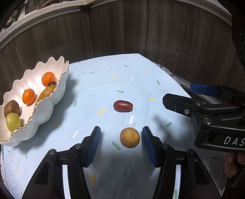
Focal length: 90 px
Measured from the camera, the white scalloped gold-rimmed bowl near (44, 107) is 10 centimetres away.
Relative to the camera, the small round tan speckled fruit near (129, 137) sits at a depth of 11 centimetres.
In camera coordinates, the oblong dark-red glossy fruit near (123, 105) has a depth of 16 centimetres.
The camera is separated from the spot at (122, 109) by 16 centimetres.
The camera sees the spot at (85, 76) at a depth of 24 centimetres.
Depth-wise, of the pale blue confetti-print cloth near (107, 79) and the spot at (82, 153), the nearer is the spot at (82, 153).
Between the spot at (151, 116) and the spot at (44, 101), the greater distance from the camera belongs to the spot at (151, 116).
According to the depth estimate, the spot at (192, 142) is 11 centimetres from the camera.
